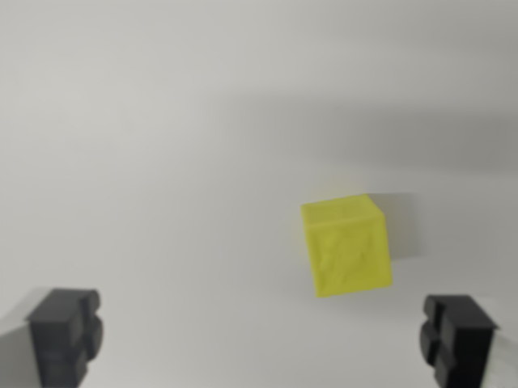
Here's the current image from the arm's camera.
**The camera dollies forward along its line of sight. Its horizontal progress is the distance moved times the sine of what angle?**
Approximately 15°.

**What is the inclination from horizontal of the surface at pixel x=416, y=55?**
Approximately 0°.

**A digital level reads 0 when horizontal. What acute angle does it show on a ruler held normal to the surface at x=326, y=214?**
Approximately 2°.

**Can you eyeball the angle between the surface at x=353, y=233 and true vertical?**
Approximately 87°.

